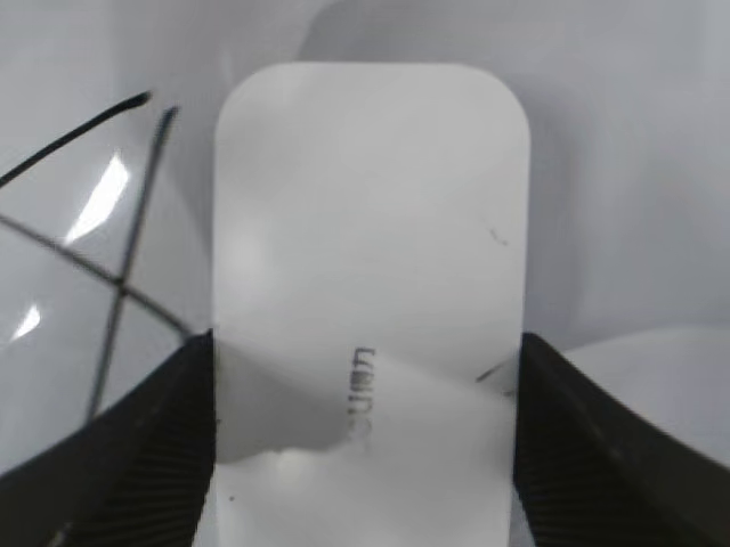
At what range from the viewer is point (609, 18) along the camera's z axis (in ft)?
0.382

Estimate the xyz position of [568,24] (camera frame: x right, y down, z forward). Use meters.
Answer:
(0.042, -0.048, 0.118)

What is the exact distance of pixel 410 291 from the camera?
0.347ft

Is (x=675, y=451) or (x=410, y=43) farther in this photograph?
(x=410, y=43)

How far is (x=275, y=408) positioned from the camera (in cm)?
11.1

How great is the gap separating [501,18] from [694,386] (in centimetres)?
9.2

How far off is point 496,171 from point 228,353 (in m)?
0.062

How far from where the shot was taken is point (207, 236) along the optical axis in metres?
0.137

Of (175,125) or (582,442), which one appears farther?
(175,125)

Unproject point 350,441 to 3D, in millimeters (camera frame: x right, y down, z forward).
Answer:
(-3, 37, 111)

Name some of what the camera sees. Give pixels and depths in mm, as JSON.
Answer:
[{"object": "eraser", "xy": [371, 285], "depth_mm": 106}]

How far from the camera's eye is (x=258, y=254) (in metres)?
0.107

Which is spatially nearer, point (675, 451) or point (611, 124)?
point (675, 451)

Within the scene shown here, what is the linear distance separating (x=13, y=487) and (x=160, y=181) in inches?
3.26

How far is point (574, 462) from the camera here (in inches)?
3.36

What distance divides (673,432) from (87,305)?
0.146 m

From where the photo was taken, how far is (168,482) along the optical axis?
87 millimetres

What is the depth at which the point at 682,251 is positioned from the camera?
122 millimetres
